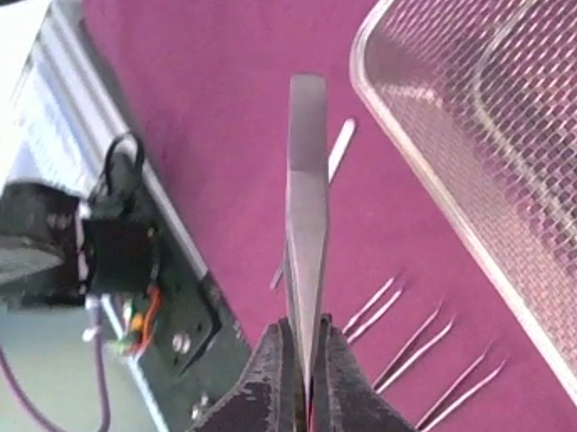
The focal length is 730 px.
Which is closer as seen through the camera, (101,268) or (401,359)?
(401,359)

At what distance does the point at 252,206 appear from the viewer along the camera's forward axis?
1.685 ft

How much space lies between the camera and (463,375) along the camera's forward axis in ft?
1.25

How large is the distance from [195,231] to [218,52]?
0.446ft

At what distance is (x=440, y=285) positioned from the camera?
0.40 m

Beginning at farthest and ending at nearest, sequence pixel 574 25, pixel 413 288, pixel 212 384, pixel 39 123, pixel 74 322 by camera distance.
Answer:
pixel 39 123 > pixel 74 322 > pixel 212 384 > pixel 413 288 > pixel 574 25

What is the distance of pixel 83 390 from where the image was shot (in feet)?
2.18

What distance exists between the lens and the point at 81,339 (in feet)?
2.20

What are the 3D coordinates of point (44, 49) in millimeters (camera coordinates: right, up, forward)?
(-247, 169, 753)

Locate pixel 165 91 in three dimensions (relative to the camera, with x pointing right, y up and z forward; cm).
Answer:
(-9.9, 10.1, 59.8)

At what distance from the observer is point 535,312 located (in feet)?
0.97

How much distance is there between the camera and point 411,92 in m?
0.39

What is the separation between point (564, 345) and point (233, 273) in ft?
0.92

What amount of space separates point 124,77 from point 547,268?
428 millimetres

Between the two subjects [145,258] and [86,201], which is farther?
[86,201]

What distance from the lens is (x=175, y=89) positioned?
587 mm

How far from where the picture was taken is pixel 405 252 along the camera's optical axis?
1.369ft

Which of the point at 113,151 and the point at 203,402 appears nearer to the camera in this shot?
the point at 203,402

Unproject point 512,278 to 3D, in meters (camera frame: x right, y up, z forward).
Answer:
(0.095, -0.027, 0.302)

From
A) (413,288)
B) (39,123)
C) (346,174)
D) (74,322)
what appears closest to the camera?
(413,288)

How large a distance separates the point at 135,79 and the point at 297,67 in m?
0.20

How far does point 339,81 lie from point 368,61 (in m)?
0.10

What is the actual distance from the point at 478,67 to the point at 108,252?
0.983 ft
